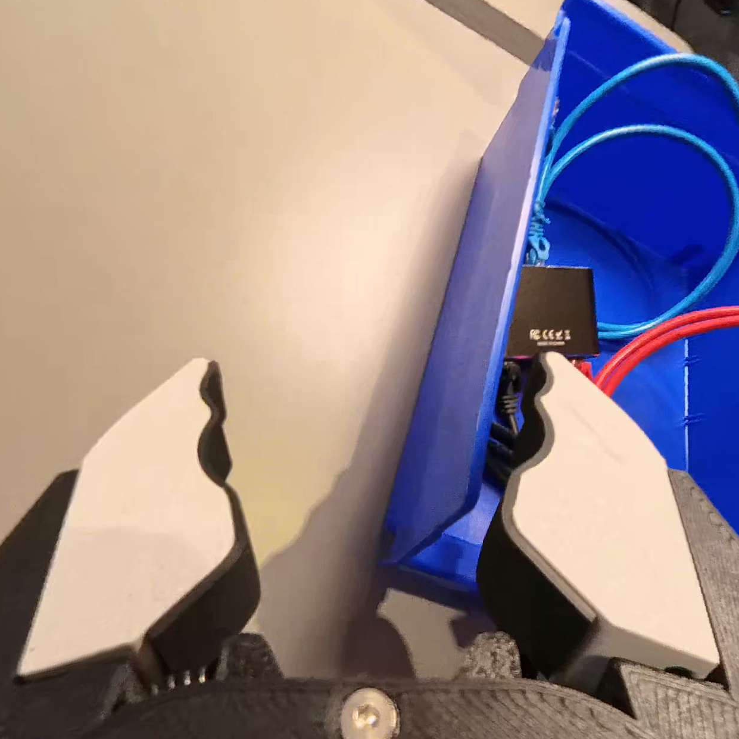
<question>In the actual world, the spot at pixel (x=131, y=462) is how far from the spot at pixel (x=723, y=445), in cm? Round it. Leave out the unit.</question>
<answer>32</answer>
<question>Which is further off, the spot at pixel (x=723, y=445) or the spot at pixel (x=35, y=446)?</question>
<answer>spot at pixel (x=723, y=445)</answer>
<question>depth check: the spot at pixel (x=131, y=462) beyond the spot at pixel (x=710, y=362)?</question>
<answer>no</answer>
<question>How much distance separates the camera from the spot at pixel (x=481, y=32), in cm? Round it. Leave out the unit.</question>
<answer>39</answer>
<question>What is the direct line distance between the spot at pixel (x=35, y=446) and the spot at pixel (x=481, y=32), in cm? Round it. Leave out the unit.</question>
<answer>42</answer>
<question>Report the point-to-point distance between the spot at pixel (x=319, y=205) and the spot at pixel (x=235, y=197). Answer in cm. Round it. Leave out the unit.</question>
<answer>5</answer>
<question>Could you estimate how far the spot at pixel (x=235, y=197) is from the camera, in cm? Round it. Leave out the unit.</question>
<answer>26</answer>
